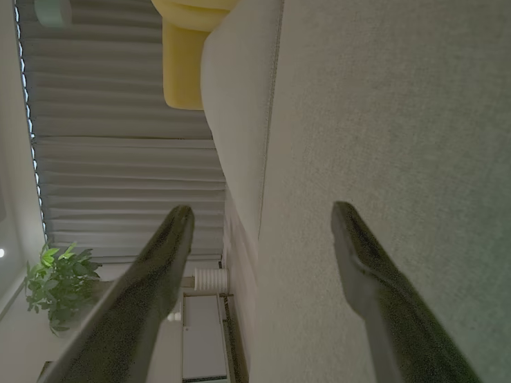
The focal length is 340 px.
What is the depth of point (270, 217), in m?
0.378
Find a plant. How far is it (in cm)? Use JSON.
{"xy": [62, 278], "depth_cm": 315.1}
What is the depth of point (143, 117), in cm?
360.8
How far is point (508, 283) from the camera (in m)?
0.108
